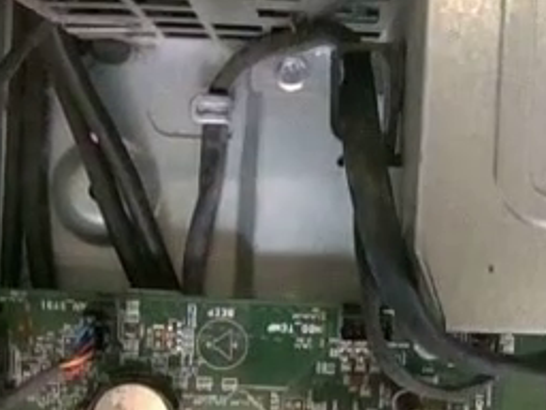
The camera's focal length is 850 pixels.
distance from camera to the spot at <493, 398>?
It's about 0.205 meters away.
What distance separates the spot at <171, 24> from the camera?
The depth is 0.187 meters.
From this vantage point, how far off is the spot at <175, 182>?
The spot at <175, 182> sits about 0.222 meters away.
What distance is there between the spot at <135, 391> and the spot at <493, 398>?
It's about 0.086 meters.
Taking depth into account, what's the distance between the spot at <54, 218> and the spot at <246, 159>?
They're about 0.052 meters apart.
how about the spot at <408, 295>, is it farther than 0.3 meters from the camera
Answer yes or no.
no
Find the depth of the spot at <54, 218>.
About 0.223 meters from the camera.
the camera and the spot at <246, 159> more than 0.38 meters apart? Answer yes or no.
no
